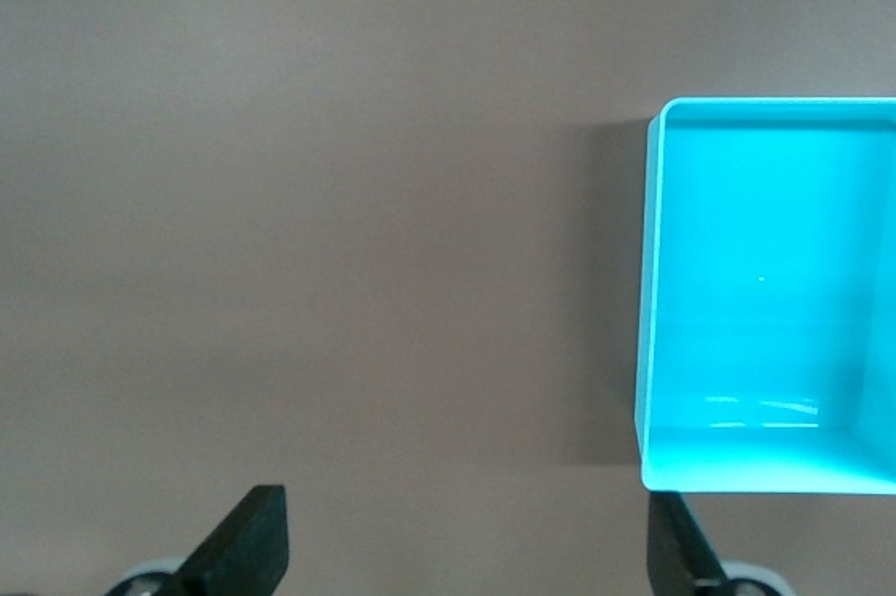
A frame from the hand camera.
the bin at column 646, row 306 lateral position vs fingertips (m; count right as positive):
0.128
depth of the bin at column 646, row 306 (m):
0.532
